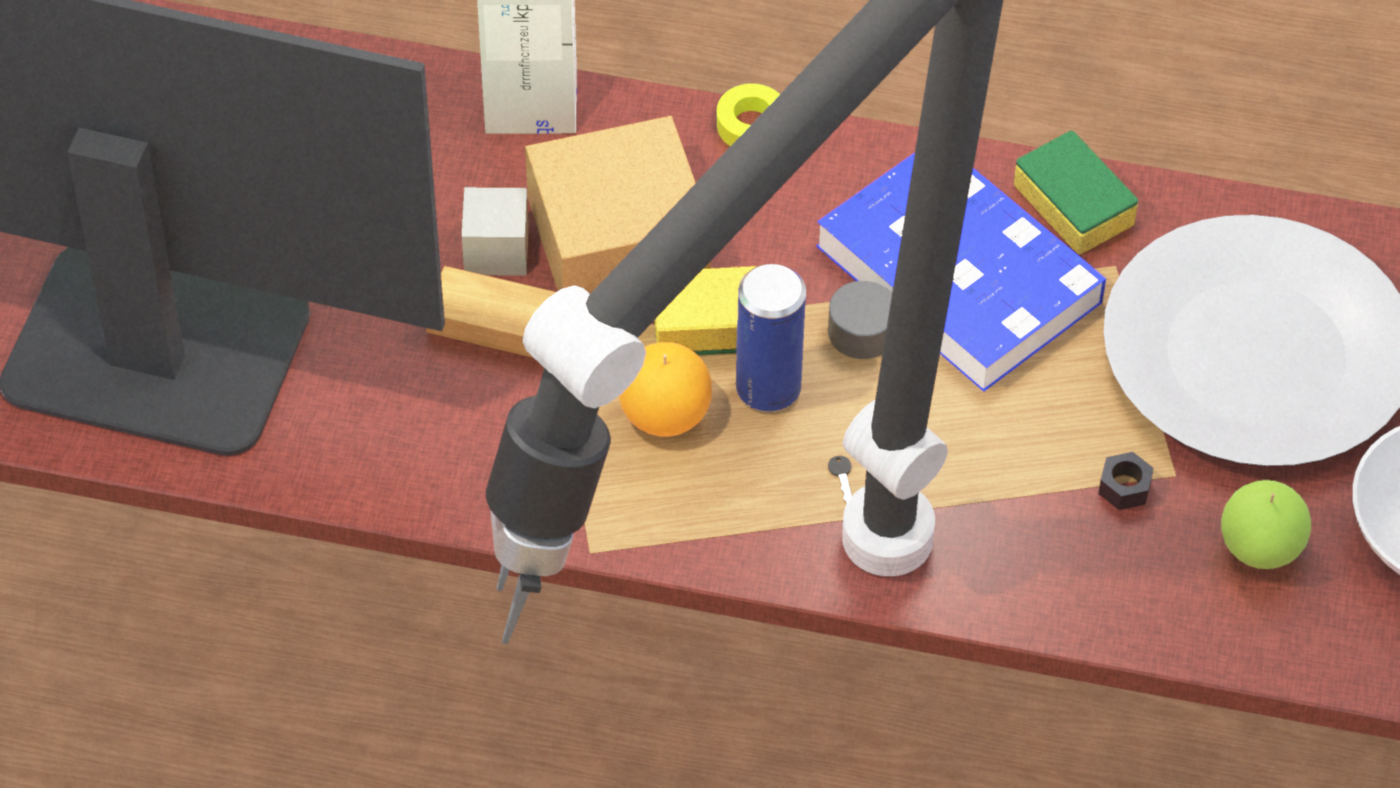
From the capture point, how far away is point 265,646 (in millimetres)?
3718

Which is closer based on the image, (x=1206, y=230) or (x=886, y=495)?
(x=886, y=495)

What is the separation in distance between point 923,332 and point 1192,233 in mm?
475

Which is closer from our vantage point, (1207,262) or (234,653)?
(1207,262)

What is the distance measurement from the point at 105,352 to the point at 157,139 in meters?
0.28

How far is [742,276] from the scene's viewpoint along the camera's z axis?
307.7 cm

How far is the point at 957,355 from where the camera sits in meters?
3.06

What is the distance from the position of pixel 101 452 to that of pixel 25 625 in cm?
75.8

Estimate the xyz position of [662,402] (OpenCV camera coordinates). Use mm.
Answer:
(-30, 7, 2980)

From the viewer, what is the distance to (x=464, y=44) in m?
4.18

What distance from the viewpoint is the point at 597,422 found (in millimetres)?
2499

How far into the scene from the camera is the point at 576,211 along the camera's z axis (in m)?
3.08

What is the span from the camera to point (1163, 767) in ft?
11.96

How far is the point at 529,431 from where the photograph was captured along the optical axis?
97.42 inches

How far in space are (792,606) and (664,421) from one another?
0.18 meters

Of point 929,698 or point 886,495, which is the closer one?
point 886,495

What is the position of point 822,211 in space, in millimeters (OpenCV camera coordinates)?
(102, -153, 3168)
